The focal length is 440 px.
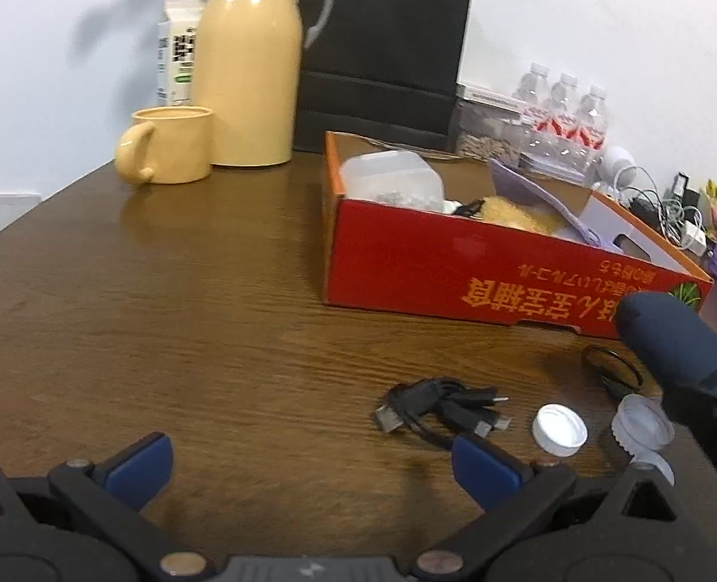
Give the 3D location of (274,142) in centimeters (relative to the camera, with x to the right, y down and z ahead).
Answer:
(-10.3, -19.0, 52.7)

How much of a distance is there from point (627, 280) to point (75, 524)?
33.4cm

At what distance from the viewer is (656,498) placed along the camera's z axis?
0.072 metres

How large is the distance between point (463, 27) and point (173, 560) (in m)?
0.688

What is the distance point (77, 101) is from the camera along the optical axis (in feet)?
2.259

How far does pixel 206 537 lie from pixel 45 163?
37.33 inches

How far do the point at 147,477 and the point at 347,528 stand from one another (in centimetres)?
7.9

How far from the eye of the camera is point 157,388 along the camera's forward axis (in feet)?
0.623

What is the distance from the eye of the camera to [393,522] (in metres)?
0.152

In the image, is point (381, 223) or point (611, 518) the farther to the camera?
point (381, 223)

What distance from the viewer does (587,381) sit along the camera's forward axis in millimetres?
253

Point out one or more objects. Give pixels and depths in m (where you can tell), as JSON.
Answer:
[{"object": "white cap", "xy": [560, 430], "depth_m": 0.198}, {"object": "case", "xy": [464, 255], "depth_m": 0.257}, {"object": "clear tub", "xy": [391, 178]}, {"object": "mug", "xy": [168, 145], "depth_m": 0.418}, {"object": "yellow jug", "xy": [253, 72], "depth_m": 0.465}, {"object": "clear lid", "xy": [644, 433]}]

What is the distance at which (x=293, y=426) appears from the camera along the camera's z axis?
0.186m

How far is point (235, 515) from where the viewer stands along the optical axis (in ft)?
0.466

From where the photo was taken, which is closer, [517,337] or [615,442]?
[615,442]

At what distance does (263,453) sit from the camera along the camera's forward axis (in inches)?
6.72

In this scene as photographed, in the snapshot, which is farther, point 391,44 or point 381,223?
point 391,44

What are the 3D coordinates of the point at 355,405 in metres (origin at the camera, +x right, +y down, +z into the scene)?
(-0.001, 0.055, 0.205)
